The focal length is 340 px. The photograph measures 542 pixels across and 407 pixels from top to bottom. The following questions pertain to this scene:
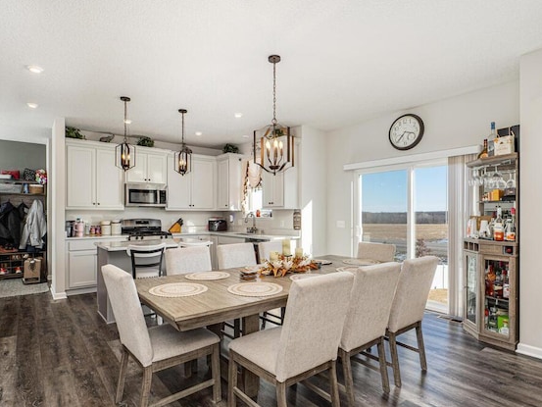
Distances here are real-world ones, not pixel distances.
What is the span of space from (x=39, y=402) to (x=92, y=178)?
3.87 m

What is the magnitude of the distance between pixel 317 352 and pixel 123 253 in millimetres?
2850

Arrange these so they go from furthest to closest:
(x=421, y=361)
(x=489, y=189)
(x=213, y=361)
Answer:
1. (x=489, y=189)
2. (x=421, y=361)
3. (x=213, y=361)

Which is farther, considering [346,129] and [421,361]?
[346,129]

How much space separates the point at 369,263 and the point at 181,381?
1.94m

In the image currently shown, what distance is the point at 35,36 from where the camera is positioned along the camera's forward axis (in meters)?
2.65

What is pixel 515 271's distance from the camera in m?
3.09

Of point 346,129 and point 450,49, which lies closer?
point 450,49

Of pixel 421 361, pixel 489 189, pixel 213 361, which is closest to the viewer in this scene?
pixel 213 361

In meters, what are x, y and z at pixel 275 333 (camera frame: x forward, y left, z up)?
(2.21, -0.03, -0.86)

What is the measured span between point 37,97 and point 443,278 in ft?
17.6

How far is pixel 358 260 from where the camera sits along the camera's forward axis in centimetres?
341

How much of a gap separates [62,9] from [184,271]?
216cm

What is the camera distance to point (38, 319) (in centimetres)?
389

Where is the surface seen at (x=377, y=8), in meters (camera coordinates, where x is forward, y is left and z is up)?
(2.35, -0.73, 1.33)

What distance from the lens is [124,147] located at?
4.17m

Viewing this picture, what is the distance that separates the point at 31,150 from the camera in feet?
21.6

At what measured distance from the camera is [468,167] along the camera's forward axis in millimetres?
3812

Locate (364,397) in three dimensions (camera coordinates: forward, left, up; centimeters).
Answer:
(227, -63, -132)

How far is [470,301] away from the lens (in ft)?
11.8

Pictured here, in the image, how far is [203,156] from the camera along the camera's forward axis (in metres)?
6.63

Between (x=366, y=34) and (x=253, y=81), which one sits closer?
(x=366, y=34)

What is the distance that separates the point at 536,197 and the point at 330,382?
2466 millimetres
